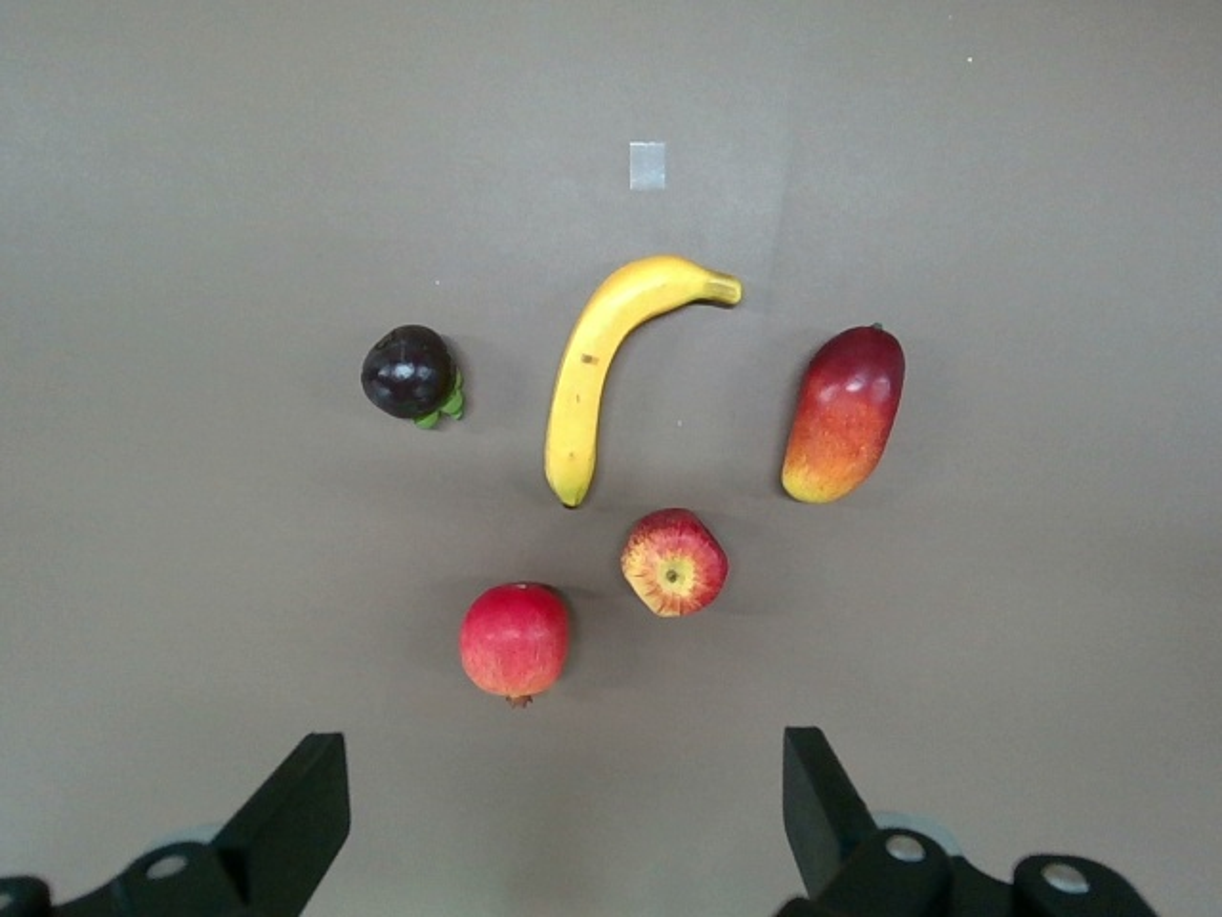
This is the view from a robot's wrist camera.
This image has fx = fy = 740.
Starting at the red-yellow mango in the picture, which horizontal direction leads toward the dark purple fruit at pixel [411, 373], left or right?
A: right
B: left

B

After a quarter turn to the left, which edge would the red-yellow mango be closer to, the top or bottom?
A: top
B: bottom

A

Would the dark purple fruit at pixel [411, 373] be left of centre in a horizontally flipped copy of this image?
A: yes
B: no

B

